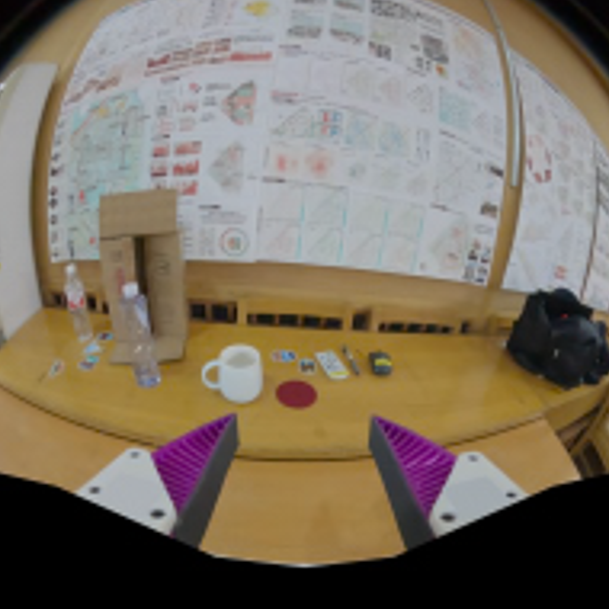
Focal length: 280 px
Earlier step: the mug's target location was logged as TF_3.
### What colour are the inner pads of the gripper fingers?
Purple

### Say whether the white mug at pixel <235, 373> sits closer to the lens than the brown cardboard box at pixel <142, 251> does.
yes

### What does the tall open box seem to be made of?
Cardboard

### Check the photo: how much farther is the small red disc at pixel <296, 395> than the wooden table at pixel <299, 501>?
20.1 cm

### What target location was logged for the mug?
The mug's target location was logged as TF_3.

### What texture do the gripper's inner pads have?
Ridged, with parallel ribs

